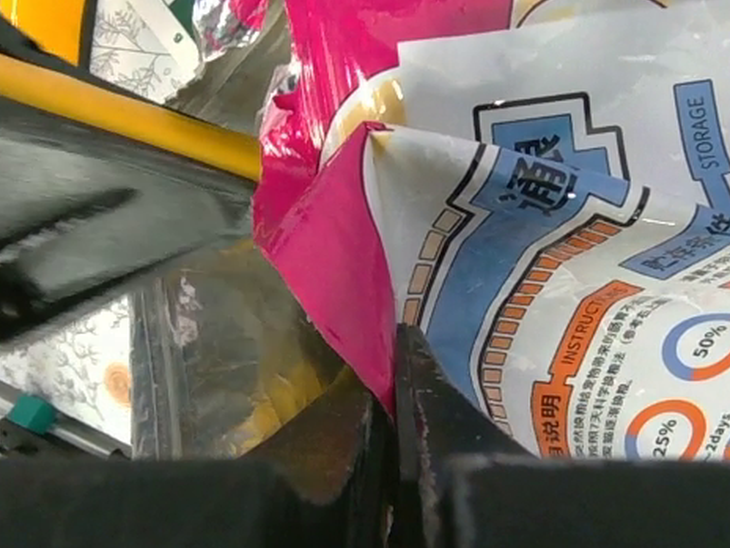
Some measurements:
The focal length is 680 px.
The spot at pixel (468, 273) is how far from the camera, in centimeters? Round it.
15 cm
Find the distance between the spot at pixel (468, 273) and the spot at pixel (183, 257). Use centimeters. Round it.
8 cm
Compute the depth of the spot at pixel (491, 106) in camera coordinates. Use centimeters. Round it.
15 cm
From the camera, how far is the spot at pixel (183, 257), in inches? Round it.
7 in
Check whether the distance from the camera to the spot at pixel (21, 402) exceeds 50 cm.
yep
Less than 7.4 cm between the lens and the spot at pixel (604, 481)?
yep
